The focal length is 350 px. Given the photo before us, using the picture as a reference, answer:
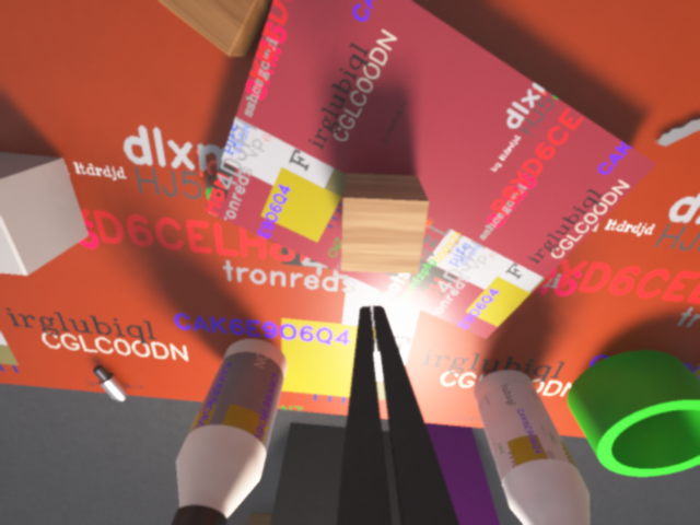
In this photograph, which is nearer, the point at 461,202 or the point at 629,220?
the point at 461,202

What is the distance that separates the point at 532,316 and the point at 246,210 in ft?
0.737

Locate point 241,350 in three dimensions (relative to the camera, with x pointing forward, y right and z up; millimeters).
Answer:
(283, -88, -71)

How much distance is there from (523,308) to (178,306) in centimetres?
26.9

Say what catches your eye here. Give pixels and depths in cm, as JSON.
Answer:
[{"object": "book", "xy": [429, 126], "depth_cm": 18.5}, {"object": "block", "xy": [383, 223], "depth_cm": 17.1}, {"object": "bottle", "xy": [230, 433], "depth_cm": 22.2}, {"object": "plug", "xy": [111, 383], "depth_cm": 31.3}]

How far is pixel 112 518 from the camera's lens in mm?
2018

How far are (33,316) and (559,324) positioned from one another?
1.396ft

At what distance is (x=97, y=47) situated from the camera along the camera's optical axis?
190 mm

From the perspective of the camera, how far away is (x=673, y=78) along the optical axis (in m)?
0.188

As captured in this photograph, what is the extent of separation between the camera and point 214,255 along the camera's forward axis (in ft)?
0.832

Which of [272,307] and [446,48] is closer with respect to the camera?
[446,48]

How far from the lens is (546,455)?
237 millimetres

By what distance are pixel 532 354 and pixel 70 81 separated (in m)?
0.370

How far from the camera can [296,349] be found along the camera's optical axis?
0.298 meters

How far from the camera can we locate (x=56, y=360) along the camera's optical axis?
1.032 feet

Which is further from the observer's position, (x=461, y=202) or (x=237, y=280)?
(x=237, y=280)

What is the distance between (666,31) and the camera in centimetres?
17.8

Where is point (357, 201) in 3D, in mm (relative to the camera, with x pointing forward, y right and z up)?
(165, 3, 29)
